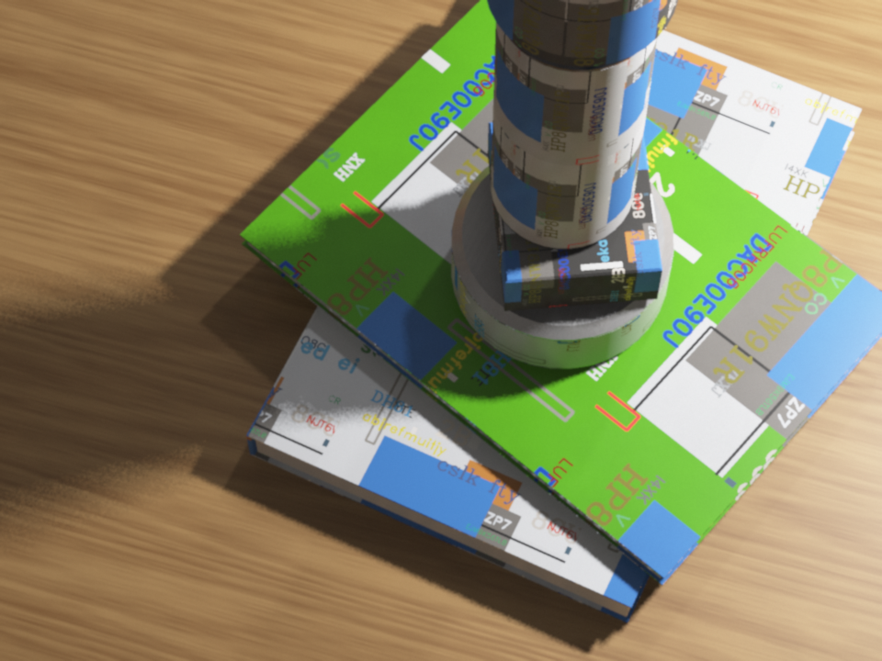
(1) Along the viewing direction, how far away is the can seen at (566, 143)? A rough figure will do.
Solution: 780 mm
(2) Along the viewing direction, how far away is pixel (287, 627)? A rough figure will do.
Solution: 890 mm
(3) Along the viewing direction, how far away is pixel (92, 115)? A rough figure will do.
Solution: 984 mm
